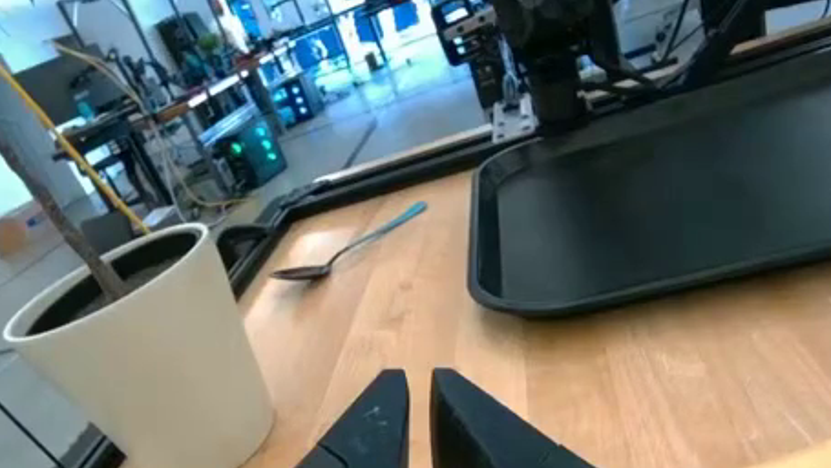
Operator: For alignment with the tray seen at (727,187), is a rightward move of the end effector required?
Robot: Yes.
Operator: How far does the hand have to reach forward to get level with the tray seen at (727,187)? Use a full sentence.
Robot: Depth-wise, along the approach, the tray seen at (727,187) lies in front of the fingers by 351 mm.
